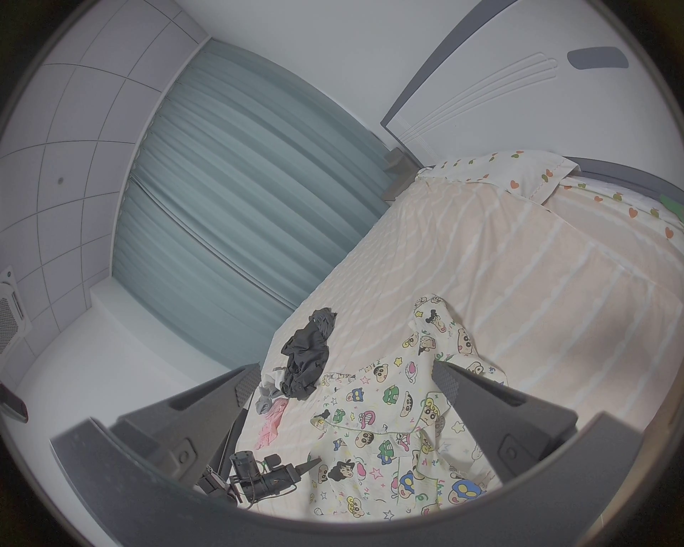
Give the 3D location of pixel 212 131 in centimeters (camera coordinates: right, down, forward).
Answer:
(-113.0, -124.7, 114.9)

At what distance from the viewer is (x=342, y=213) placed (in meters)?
1.55

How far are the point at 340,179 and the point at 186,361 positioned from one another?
9.530ft

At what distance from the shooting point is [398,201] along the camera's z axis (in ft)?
3.67

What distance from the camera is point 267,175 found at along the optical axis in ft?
4.50

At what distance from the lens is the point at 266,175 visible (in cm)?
136.8

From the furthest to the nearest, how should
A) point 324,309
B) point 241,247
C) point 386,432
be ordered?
point 241,247 > point 324,309 > point 386,432

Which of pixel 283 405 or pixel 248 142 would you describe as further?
pixel 248 142

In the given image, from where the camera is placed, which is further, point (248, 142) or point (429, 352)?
point (248, 142)

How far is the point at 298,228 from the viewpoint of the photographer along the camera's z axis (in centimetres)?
157.5

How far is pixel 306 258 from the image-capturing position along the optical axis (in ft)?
5.54

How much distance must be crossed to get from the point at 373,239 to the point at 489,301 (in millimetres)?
886

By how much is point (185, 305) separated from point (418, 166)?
9.195 ft

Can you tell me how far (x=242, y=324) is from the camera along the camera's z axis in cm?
194.7

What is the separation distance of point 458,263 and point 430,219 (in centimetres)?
21.5

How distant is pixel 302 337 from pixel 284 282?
106.4cm

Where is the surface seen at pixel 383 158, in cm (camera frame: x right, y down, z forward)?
(35.8, -99.2, 141.1)

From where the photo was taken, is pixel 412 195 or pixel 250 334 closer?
pixel 412 195

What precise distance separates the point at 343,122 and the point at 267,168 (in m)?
0.74

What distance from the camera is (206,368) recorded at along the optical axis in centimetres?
202.2

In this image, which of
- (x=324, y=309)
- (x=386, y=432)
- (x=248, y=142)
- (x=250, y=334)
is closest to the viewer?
(x=386, y=432)

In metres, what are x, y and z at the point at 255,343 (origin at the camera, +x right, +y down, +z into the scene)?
(-1.063, 0.862, 2.069)

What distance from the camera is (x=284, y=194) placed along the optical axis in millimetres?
1446
